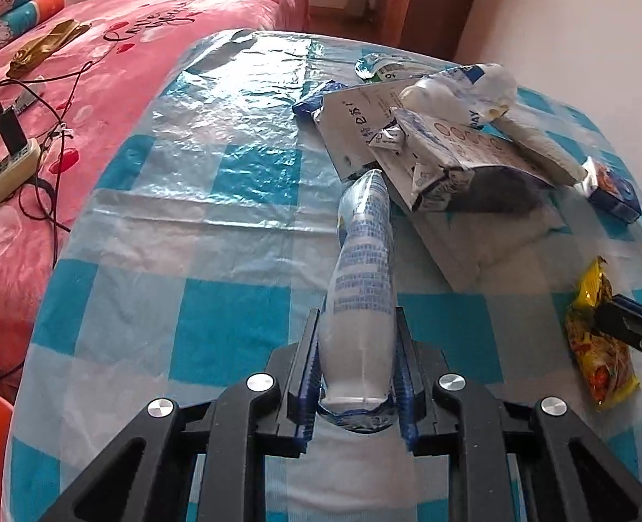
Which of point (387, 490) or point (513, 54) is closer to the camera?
point (387, 490)

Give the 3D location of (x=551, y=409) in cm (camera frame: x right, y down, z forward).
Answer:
(5.2, 3.6, 5.9)

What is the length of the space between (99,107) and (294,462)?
56.7 cm

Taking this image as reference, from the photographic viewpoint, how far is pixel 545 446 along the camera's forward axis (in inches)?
2.00

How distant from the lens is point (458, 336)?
0.540 ft

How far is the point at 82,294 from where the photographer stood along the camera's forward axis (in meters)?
0.149

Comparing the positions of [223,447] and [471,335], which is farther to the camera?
[471,335]

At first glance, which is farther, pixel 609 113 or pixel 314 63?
pixel 609 113

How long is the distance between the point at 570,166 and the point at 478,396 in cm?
24.1

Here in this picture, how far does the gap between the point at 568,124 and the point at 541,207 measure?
27.3 centimetres

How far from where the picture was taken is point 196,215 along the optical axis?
0.615 ft

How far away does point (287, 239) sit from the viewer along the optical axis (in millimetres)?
186

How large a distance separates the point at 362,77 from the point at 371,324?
0.283 m

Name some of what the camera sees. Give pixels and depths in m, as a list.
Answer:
- tabletop (231,228): 0.186 m
- white-and-blue pouch (362,271): 0.105 m
- pink bed (105,36): 0.614 m

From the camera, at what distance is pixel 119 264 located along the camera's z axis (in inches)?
6.41

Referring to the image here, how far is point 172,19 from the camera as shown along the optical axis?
2.145 ft

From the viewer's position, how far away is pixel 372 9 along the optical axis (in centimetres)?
188.7

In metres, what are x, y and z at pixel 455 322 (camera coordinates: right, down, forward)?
(0.072, 0.034, 0.169)
